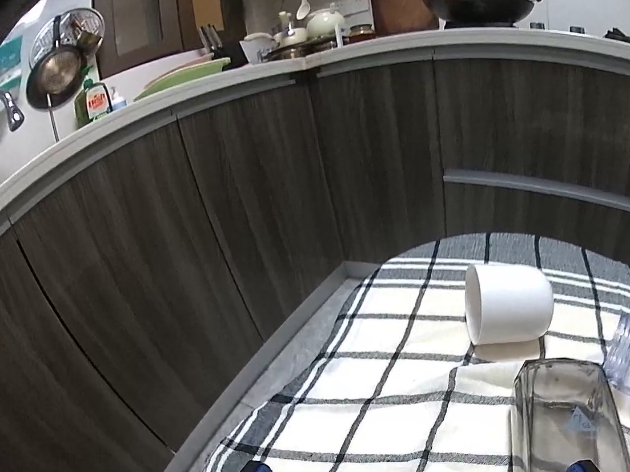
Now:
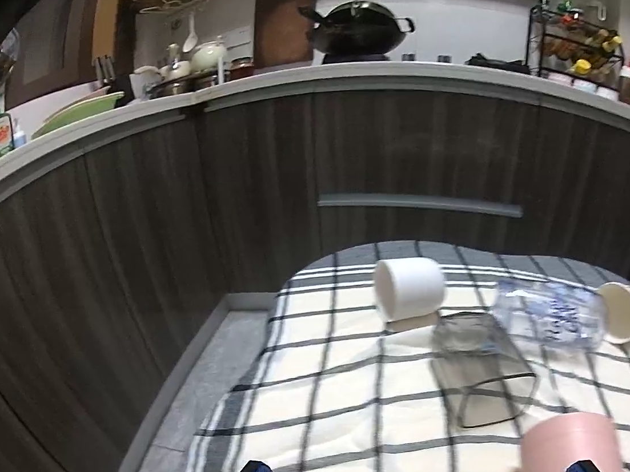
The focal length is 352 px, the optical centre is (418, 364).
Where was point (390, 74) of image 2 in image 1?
[517, 42]
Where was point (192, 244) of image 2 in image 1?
[307, 210]
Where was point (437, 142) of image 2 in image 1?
[574, 123]
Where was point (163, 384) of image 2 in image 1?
[261, 346]
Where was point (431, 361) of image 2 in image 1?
[510, 411]
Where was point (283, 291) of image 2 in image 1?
[366, 281]
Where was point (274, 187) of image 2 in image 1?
[395, 158]
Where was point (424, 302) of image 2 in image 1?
[519, 327]
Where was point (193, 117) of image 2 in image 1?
[306, 82]
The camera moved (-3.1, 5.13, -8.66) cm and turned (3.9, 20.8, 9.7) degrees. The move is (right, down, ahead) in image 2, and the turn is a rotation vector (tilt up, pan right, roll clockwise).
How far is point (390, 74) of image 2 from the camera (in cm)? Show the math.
In image 1: (517, 42)
Lens distortion: too large to triangulate
Depth by eye ≈ 65.3 cm
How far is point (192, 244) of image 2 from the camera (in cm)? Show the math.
In image 1: (307, 210)
Lens distortion: too large to triangulate
Depth by eye ≈ 86.9 cm
